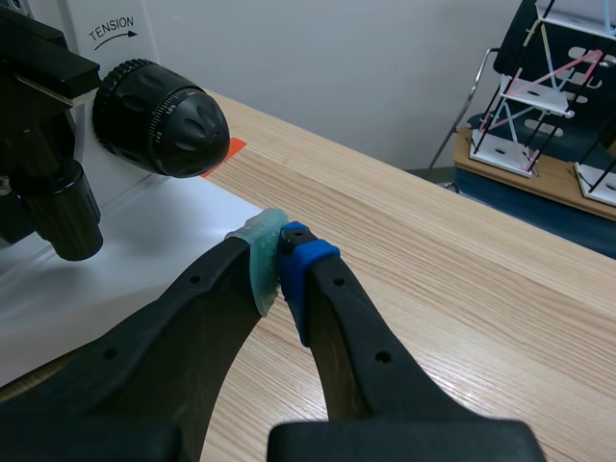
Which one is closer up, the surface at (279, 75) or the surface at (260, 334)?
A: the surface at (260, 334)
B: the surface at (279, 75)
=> A
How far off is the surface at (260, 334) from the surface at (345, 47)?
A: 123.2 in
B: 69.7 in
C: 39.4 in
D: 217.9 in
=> C
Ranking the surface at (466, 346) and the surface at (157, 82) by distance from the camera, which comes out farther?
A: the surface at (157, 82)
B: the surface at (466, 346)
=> B
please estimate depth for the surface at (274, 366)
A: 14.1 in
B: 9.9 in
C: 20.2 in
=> B
